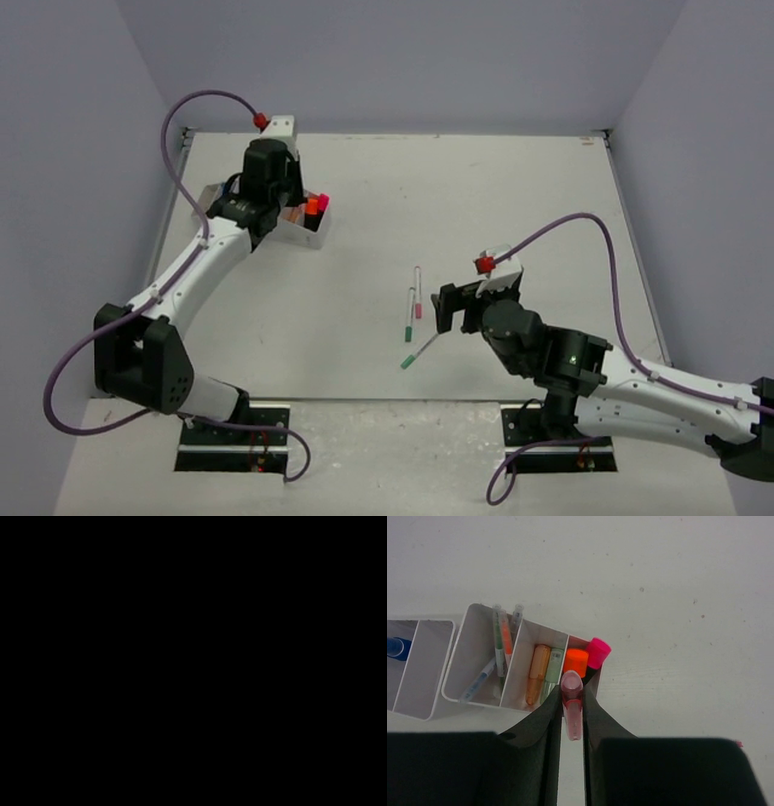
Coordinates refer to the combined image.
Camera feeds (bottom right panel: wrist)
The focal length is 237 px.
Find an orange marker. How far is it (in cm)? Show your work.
Location: (575, 660)
Endpoints: (565, 660), (586, 664)
Apparent span = √((586 - 565)² + (664 - 660)²) = 21 px
True span ≈ 2.5 cm
Distance from the camera = focal length · true span / apparent span = 237 · 2.5 / 21 = 28.2 cm
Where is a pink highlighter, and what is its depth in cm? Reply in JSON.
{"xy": [572, 712], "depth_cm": 14.9}
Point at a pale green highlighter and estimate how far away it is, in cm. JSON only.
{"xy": [551, 676], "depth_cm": 33.0}
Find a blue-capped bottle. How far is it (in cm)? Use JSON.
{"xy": [396, 646], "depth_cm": 23.0}
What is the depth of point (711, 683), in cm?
36.3
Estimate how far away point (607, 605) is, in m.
0.374
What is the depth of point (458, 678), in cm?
22.7
